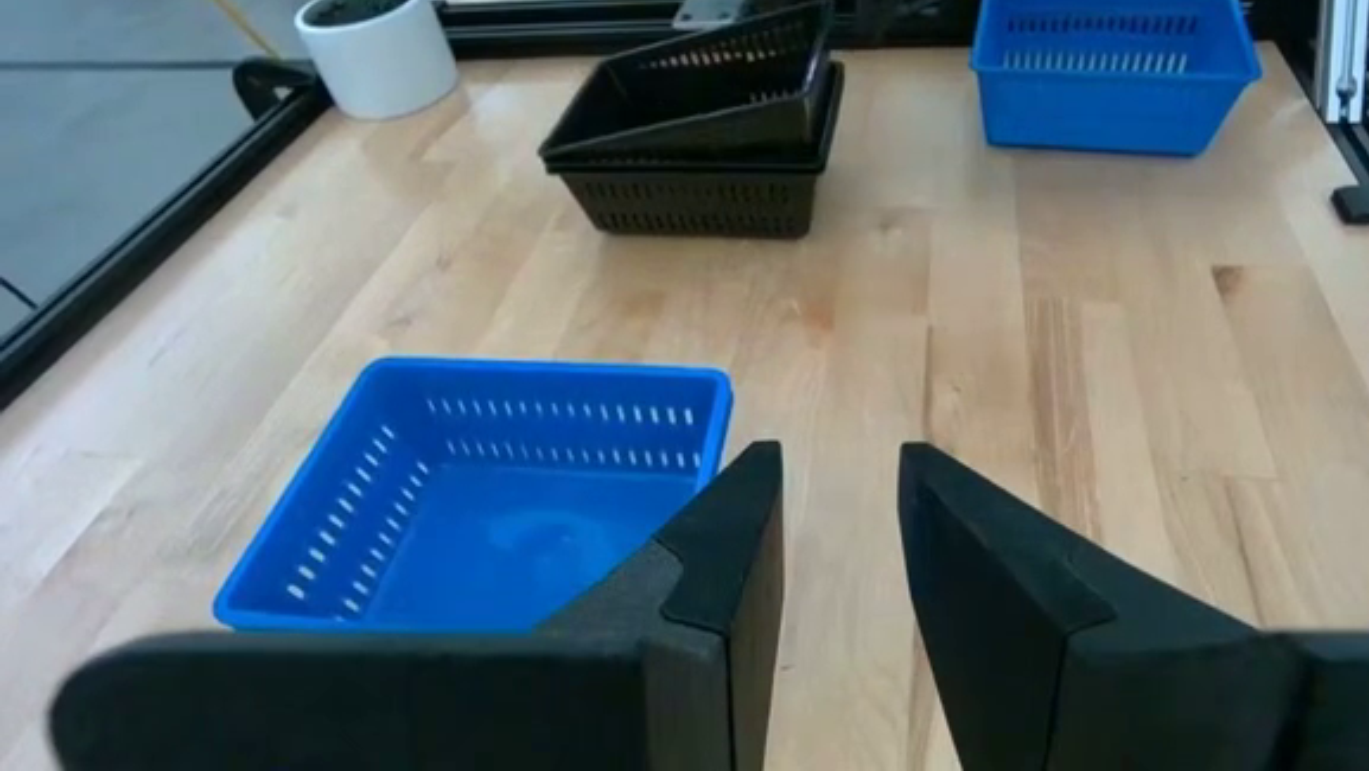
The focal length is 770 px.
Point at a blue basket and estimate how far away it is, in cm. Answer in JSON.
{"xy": [1094, 86], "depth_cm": 43.8}
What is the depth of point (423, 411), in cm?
32.3
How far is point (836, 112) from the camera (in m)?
0.429
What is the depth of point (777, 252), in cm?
44.3
